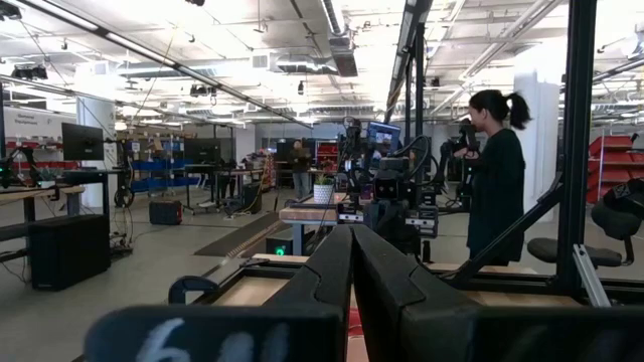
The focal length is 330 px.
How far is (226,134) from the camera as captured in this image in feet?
18.07

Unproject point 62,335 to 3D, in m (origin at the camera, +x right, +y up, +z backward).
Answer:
(-1.749, -1.013, -2.159)

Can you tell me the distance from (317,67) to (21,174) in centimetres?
375.5

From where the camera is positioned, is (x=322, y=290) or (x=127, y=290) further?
(x=127, y=290)

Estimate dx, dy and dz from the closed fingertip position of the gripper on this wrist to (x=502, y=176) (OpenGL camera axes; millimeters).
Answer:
(846, 56, -1448)

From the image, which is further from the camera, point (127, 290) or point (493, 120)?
point (127, 290)

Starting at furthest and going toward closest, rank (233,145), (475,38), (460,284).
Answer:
(233,145) > (475,38) > (460,284)

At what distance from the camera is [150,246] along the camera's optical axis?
399.1 cm

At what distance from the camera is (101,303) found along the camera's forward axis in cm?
259.6

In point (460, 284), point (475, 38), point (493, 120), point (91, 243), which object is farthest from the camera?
point (475, 38)

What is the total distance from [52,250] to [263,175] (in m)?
2.92

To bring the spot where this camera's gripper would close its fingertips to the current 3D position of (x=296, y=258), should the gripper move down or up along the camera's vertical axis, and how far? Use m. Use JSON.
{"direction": "down", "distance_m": 0.188}

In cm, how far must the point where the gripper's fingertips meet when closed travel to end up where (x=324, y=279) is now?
4.3

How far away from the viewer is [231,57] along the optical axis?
499.8cm

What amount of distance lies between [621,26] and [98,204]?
20.501 feet

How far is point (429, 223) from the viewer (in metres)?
0.58

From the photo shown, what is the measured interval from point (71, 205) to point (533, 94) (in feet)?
17.80

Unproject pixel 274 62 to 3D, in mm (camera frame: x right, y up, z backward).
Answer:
(-756, 1833, -4916)

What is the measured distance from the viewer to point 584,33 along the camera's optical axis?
2.014ft

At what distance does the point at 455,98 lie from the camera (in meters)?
5.11

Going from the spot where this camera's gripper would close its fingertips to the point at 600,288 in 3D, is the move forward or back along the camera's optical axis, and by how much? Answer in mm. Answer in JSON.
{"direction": "forward", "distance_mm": 488}

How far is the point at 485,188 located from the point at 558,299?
102.9 centimetres

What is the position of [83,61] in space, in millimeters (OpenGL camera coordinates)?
(-3581, 1817, -4787)

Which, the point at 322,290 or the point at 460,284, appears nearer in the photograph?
the point at 322,290

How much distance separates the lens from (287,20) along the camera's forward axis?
4.03 m

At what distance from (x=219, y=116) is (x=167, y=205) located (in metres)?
1.69

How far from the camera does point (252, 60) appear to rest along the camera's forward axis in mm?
4914
